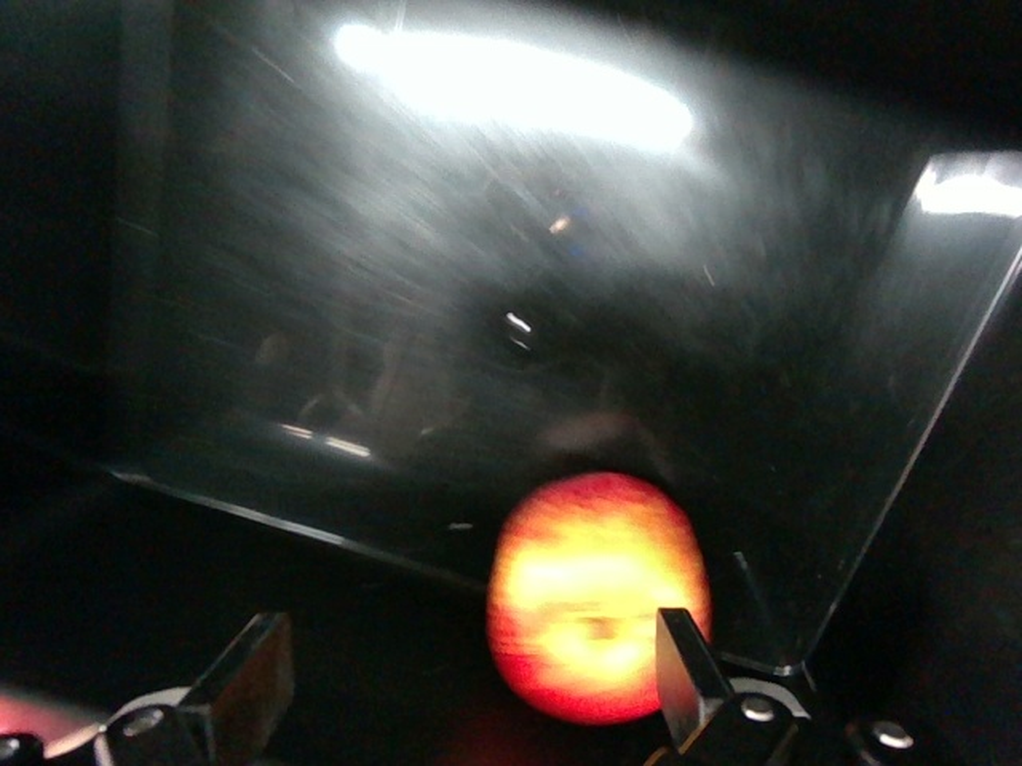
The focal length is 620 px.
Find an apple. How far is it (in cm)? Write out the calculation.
Location: (598, 551)
Endpoints: (598, 473), (598, 723)
Apparent size = 723 - 473 = 250 px
Real size ≈ 8.1 cm
Distance from the camera = focal length · real size / apparent size = 620 · 8.1 / 250 = 20.1 cm
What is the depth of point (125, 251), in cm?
23.3
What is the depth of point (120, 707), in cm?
18.2
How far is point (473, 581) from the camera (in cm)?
26.7
